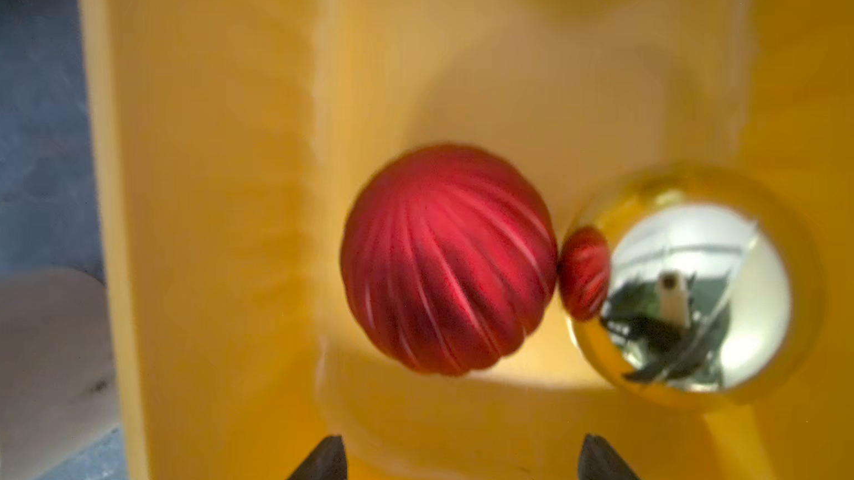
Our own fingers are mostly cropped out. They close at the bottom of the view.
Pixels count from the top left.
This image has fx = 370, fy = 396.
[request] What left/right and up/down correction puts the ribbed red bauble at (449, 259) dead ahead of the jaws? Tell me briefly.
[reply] 0.3 cm left and 4.9 cm up.
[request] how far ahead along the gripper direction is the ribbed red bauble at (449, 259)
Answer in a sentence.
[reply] That'd be 1.2 cm.
